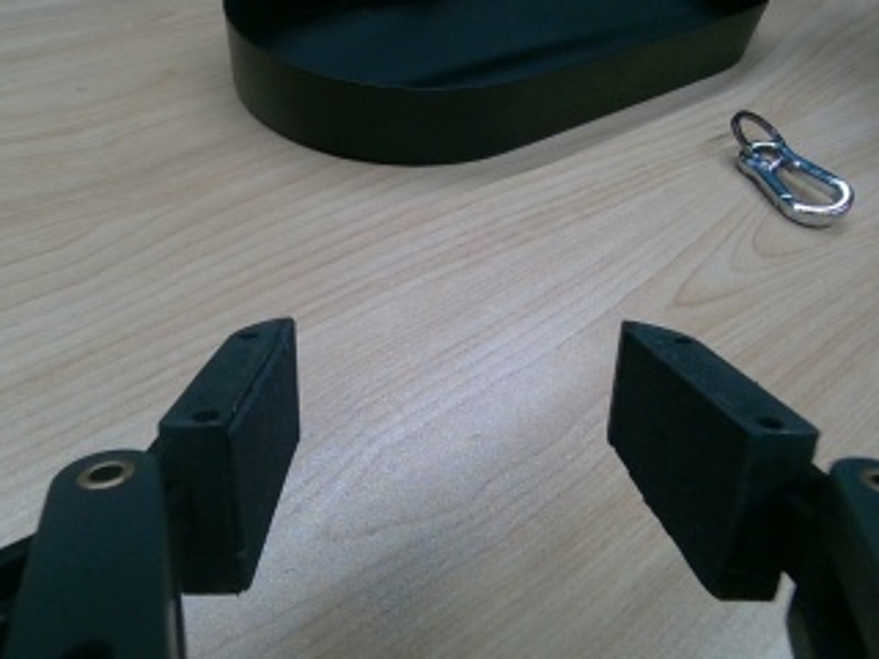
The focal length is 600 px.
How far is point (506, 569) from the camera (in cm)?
12.8
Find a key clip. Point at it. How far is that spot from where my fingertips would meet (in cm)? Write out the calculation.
Where the fingertips would meet: pixel (452, 363), depth ~ 11.2 cm
Key clip: pixel (767, 157), depth ~ 23.5 cm
Ahead = object depth - fingertip depth = 23.5 - 11.2 = 12.3 cm
Right of the fingertips ~ 13.7 cm
Down from the fingertips ~ -7.5 cm
Straight-line distance = sqrt(ahead**2 + right**2 + down**2) = sqrt(12.3**2 + 13.7**2 + (-7.5)**2) = 19.9 cm
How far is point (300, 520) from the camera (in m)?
0.13
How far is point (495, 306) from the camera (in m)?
0.18
